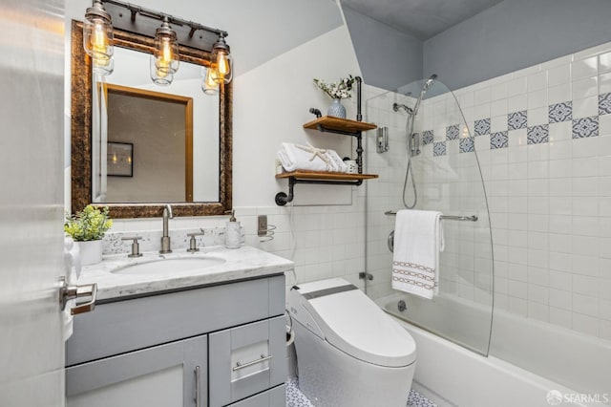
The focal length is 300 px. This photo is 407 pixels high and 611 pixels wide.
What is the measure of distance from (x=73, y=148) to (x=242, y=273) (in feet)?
2.93

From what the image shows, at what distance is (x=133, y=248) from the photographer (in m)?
1.30

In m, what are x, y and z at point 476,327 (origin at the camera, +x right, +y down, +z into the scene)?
(0.92, 0.67, 1.60)

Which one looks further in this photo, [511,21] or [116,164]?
[511,21]

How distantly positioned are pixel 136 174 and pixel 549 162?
232 cm

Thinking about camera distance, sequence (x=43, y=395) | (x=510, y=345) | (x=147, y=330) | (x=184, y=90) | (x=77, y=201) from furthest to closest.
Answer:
1. (x=510, y=345)
2. (x=184, y=90)
3. (x=77, y=201)
4. (x=147, y=330)
5. (x=43, y=395)

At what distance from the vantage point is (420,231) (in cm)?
178

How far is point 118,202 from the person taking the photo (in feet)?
4.37

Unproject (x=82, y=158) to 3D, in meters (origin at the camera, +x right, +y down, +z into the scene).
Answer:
(-0.94, -0.19, 1.25)

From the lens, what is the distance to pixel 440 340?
165cm

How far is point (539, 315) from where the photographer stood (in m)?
1.84

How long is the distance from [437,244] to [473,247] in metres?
0.19

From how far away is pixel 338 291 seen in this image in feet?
5.64

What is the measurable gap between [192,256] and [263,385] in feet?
2.00

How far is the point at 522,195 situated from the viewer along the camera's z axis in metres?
1.93

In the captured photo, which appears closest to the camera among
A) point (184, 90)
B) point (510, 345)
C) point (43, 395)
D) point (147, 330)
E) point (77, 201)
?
point (43, 395)

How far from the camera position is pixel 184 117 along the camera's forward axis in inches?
58.5

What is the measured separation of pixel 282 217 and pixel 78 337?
43.7 inches

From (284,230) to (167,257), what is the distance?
69cm

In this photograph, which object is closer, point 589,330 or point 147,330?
point 147,330

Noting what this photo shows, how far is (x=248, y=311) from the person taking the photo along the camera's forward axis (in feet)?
3.58

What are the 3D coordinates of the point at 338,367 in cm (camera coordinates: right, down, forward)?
(15, 77, 139)

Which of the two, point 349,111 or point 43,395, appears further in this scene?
point 349,111
